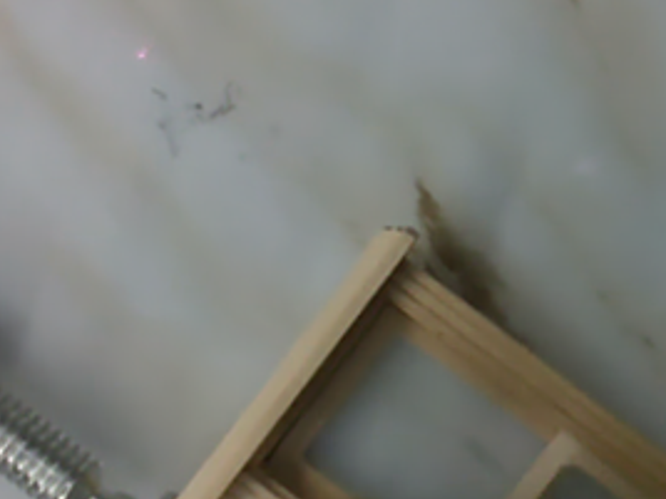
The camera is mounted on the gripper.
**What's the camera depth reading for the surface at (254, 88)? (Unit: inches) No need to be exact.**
That's 11 inches.

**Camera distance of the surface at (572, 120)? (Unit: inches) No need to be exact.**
Somewhere near 10 inches.

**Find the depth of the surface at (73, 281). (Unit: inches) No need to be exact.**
It's roughly 11 inches from the lens.

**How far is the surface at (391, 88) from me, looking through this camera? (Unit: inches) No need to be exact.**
11 inches from the camera.

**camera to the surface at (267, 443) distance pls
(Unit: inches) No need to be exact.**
Depth: 10 inches.

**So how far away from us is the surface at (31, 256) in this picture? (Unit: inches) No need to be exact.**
It's about 11 inches away.

